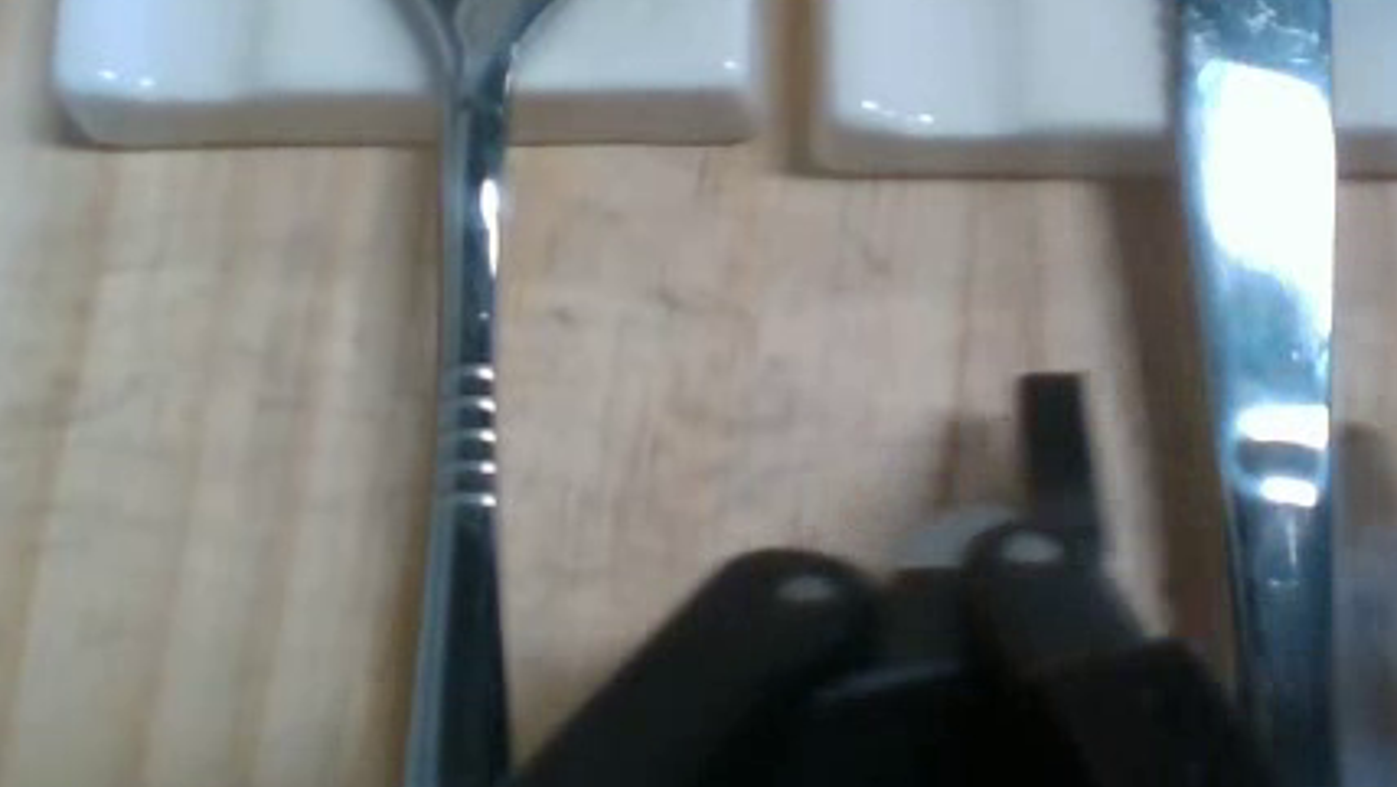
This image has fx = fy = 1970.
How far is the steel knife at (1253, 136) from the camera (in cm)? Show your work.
Real size ≈ 1.7 cm
Edge pixels: (1176, 138), (1333, 134)
Size in the image = sqrt((1333 - 1176)^2 + (138 - 134)^2) = 157 px
Distance = focal length * real size / size in the image = 1970 * 1.7 / 157 = 21.3 cm
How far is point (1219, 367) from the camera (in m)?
0.210
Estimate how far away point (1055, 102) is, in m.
0.217
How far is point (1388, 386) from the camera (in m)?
0.225
